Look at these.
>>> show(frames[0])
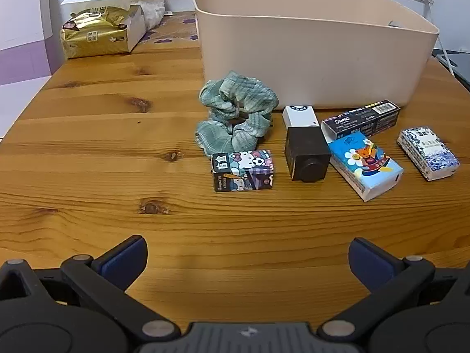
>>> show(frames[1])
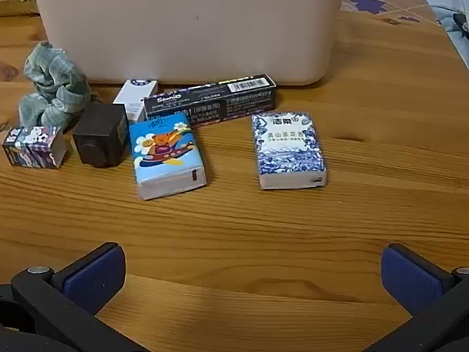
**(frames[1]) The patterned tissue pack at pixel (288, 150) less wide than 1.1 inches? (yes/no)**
no

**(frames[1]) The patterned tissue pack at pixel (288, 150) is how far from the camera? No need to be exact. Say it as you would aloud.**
eleven inches

